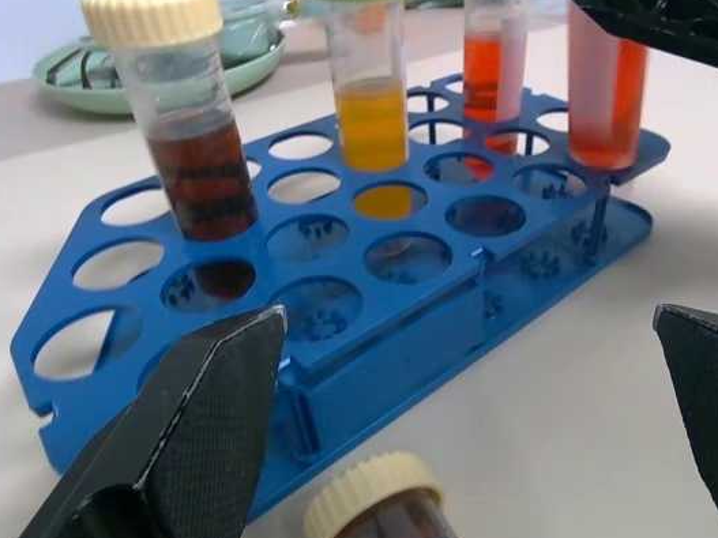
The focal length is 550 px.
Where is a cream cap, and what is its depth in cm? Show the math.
Pixel: (158, 12)
Edges: (86, 19), (218, 7)
Span in the image = sqrt((218 - 86)**2 + (19 - 7)**2) = 133 px
Real span ~ 3.4 cm
Distance from the camera = focal length * real span / span in the image = 550 * 3.4 / 133 = 14.1 cm
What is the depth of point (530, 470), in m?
0.160
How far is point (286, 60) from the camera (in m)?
0.498
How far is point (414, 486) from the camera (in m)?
0.132
